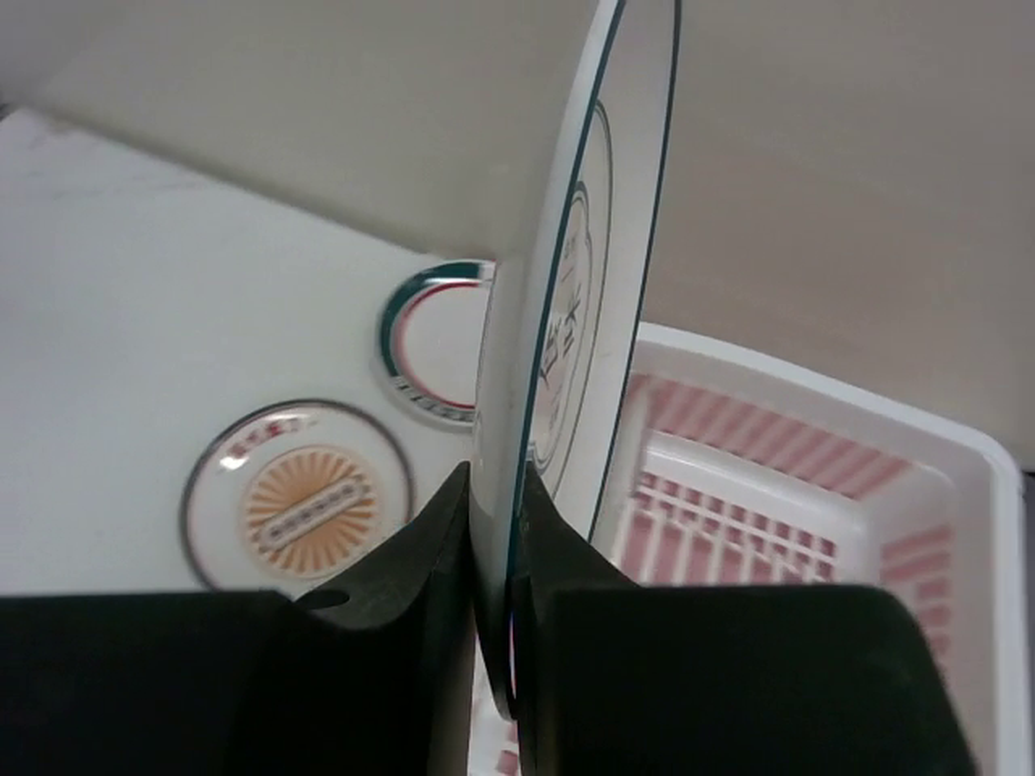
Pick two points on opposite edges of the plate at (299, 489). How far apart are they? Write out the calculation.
True size ≈ 17.8 cm
Edge pixels: (188, 554), (392, 437)
Size in pixels = √((392 − 188)² + (554 − 437)²) = 235 px
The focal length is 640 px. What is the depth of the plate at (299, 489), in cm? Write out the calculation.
Depth = focal length × true size / size in pixels = 640 × 17.8 / 235 = 48.5 cm
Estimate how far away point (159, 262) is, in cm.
60.7
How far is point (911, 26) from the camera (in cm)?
34.4
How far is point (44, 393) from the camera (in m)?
0.535
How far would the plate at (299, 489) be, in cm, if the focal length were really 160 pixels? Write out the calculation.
Depth = focal length × true size / size in pixels = 160 × 17.8 / 235 = 12.1 cm
